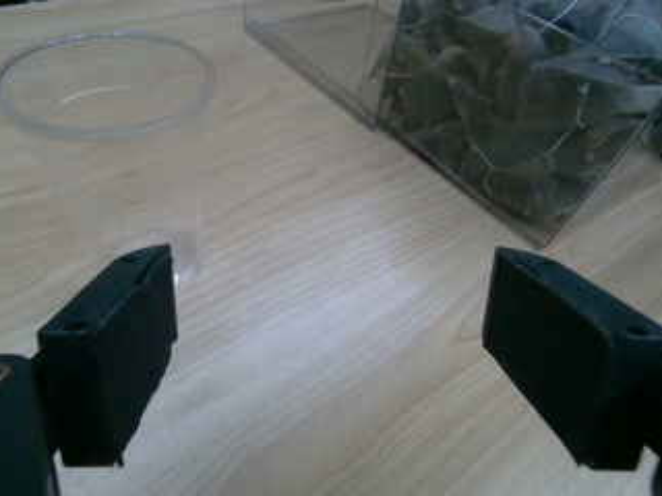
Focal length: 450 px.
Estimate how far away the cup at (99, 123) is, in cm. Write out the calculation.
Real span: about 8.4 cm
Endpoints: (90, 253), (106, 34)
Span in the image = sqrt((106 - 90)^2 + (253 - 34)^2) = 220 px
Depth = focal length * real span / span in the image = 450 * 8.4 / 220 = 17.2 cm
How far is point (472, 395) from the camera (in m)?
0.183
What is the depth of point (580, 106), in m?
0.200
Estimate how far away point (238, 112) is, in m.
0.313
